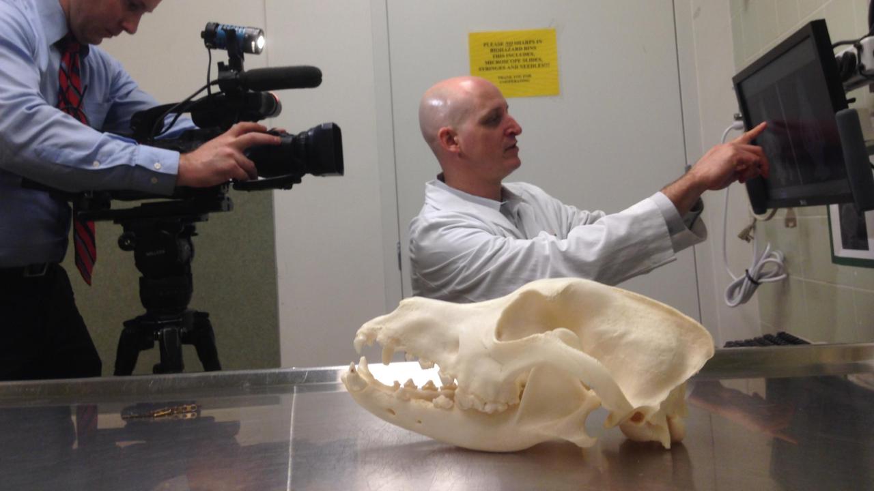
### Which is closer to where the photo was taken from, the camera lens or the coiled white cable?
camera lens

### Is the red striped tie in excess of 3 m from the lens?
No

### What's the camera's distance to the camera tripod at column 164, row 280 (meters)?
2.09

